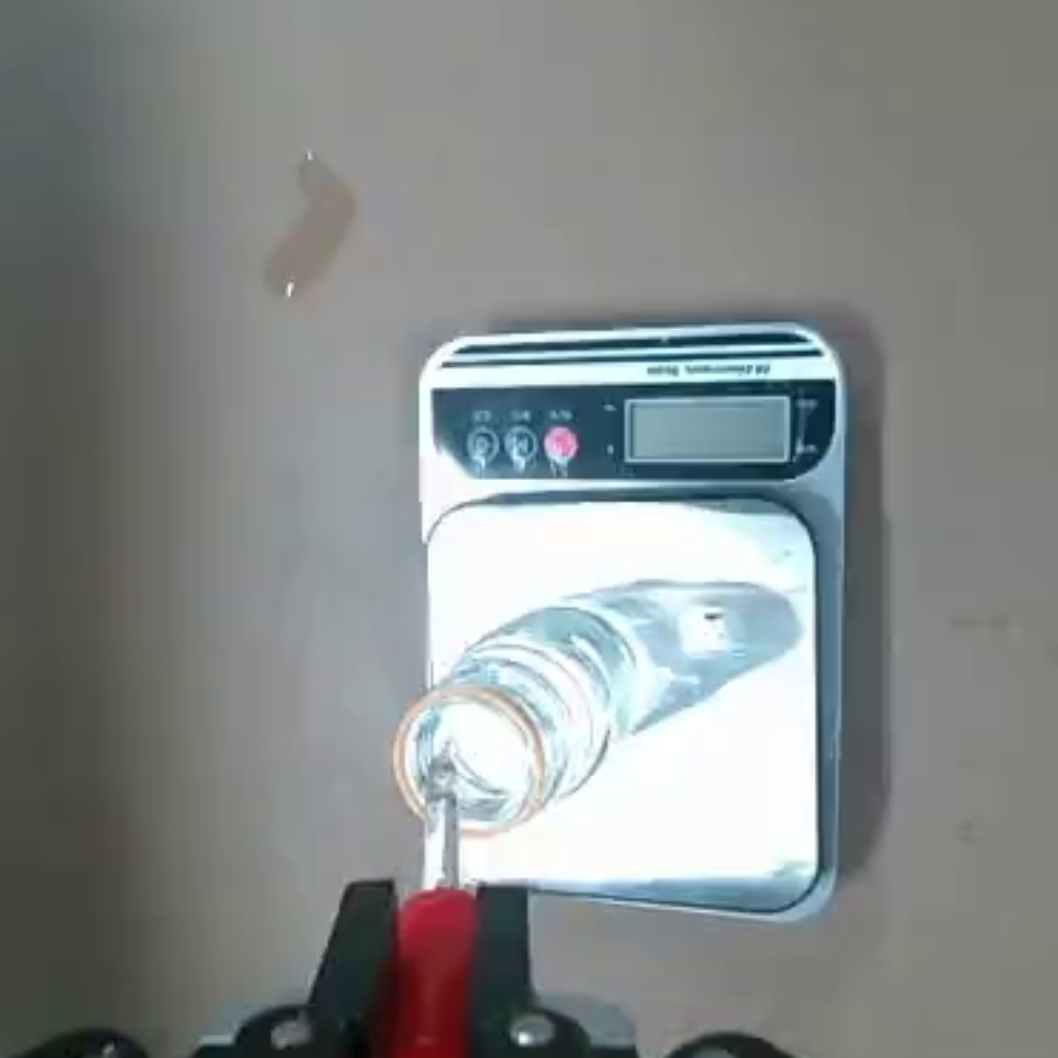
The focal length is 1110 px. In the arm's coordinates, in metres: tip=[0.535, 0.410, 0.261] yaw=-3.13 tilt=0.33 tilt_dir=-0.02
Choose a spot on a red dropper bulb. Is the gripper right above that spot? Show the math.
Red dropper bulb: at (434, 1005)
Spot straight below the gripper: (698, 645)
Gap right in the image ≈ 0.007 m (measured parallel to the ground, though from here the point appears left of the landing spot)
Gap up in the image ≈ 0.002 m
Image right, in the arm's axes = (cos(yaw), sin(yaw)) = (cos(-3.13), sin(-3.13)) = (-1.000, -0.012)
Image up, in the arm's axes = (-sin(yaw), cos(yaw)) = (0.012, -1.000)
Move = gap right × image right + gap up × image up = 0.007 × (-1.000, -0.012) + 0.002 × (0.012, -1.000) = (-0.007, -0.002) m
Target = tip + move = (0.535, 0.410) + (-0.007, -0.002) = (0.528, 0.408) m
Distance to move = √((-0.007)² + (-0.002)²) = 0.007 m
Lined up (within 0.02 m)? 0.007 < 0.02, so yes
